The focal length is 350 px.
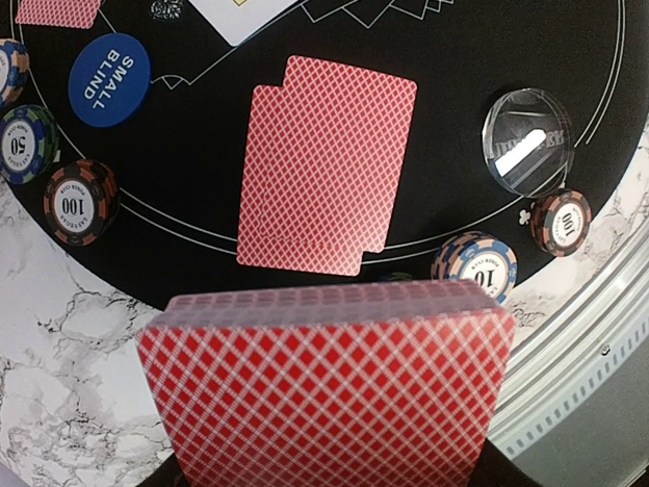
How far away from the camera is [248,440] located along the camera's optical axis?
56 mm

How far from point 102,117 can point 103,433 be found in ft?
0.738

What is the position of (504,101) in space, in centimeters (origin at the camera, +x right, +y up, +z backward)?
(9.3, 7.4, -15.6)

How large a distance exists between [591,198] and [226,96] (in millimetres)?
223

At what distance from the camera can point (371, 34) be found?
148mm

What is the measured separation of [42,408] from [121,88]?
249mm

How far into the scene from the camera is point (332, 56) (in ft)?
0.491

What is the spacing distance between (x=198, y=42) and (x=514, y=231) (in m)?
0.196

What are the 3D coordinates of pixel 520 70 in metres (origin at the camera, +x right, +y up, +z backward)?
(0.107, 0.096, -0.156)

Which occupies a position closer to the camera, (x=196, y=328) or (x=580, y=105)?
(x=196, y=328)

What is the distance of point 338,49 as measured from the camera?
14.9 centimetres

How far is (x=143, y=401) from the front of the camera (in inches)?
7.80

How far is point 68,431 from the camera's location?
0.204 m

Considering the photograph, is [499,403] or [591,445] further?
[591,445]

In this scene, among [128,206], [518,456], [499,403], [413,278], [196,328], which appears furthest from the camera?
[518,456]

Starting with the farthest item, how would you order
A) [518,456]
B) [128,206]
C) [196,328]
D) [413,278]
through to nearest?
[518,456] > [413,278] > [128,206] > [196,328]

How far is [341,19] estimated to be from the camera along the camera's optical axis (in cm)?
14.4

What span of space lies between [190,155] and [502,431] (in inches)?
11.89

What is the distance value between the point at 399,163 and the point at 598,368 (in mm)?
264

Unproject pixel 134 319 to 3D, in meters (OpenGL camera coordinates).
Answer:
(-0.111, -0.044, -0.181)

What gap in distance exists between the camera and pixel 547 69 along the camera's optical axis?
0.156 m

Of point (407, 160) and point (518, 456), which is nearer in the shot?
point (407, 160)

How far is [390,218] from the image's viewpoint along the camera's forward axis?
174mm
